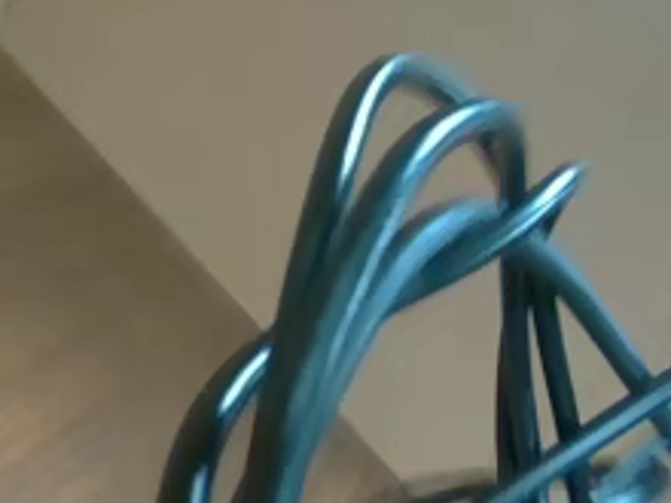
- Which lies at a shorter distance from the camera: the spot at pixel 25,62 or the spot at pixel 666,150?
- The spot at pixel 666,150.
- Which lies at a shorter distance from the camera: the spot at pixel 99,315 or the spot at pixel 22,385?
- The spot at pixel 22,385.
- Range to the spot at pixel 358,379 in centimeters?
- About 93.2 cm.
- Estimate the distance between the camera and the spot at pixel 349,13. Give it in centimeters.
- About 86.2 cm.
- Guess how far the spot at pixel 474,321 is from the lens. Give it in centimeters.
- About 88.6 cm.
